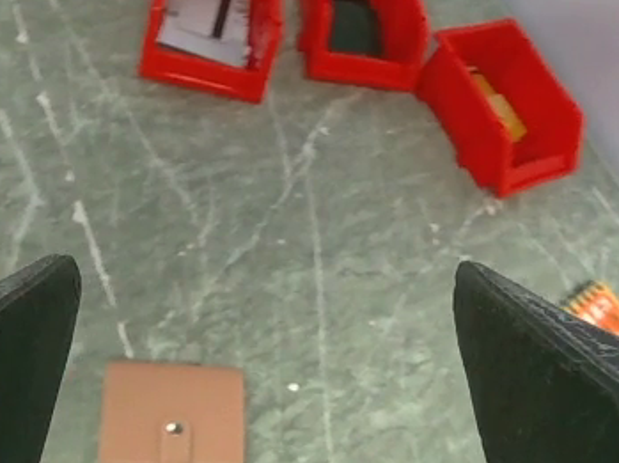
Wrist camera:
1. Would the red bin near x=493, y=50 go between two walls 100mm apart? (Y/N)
N.
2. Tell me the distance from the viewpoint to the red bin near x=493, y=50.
791mm.
